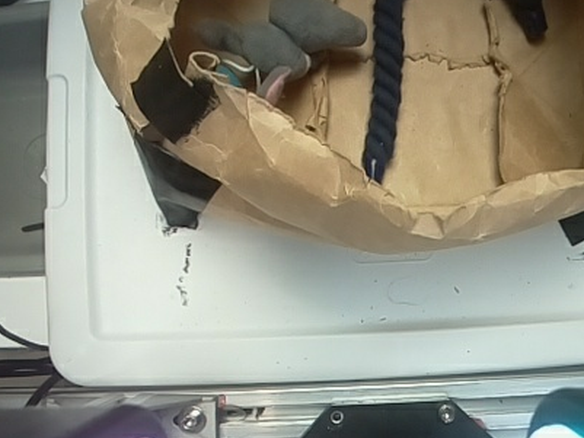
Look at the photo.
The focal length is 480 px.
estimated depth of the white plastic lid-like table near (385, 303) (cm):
27.3
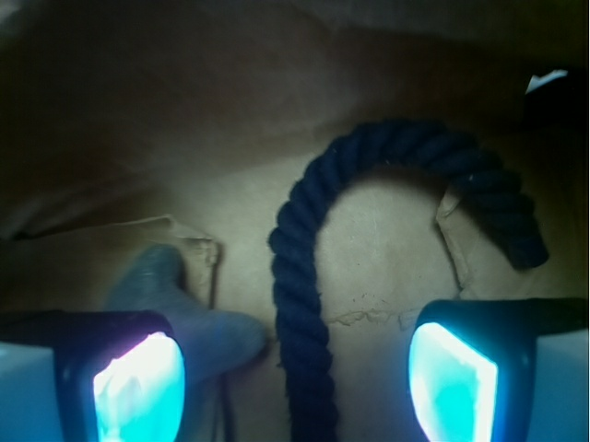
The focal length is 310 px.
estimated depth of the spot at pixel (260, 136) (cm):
12.9
